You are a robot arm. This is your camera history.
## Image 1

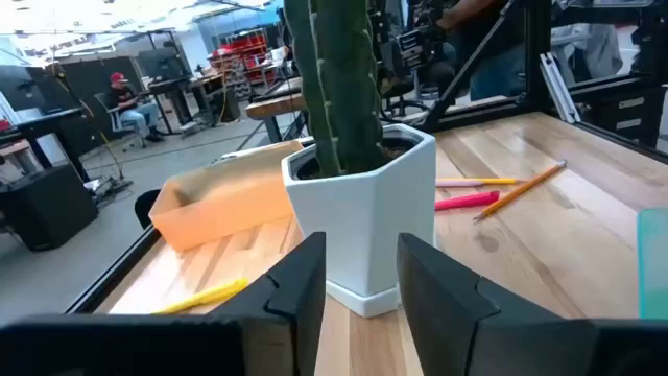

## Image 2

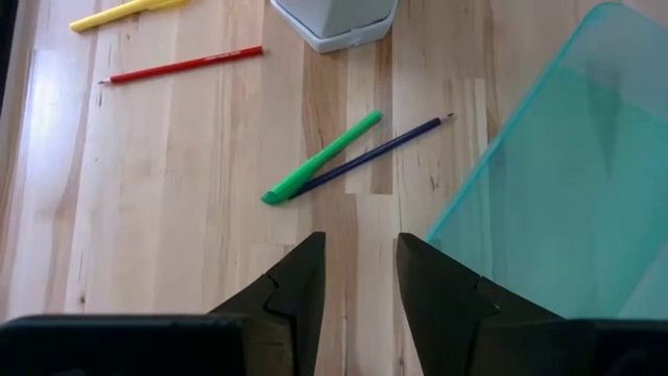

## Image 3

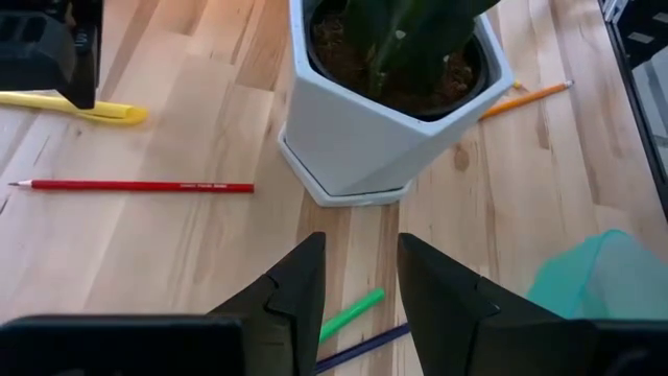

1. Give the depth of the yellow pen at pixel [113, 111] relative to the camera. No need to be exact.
28 centimetres
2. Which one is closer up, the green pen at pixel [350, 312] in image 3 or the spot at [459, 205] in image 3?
the green pen at pixel [350, 312] in image 3
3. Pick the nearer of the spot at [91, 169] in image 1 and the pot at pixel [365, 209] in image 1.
the pot at pixel [365, 209] in image 1
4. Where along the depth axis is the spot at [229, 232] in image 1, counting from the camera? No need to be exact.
51 centimetres
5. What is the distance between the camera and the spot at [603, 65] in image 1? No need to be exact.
184 centimetres
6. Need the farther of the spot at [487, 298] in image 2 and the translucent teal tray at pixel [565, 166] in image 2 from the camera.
the translucent teal tray at pixel [565, 166] in image 2
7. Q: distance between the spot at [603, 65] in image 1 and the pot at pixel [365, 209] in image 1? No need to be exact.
227 centimetres
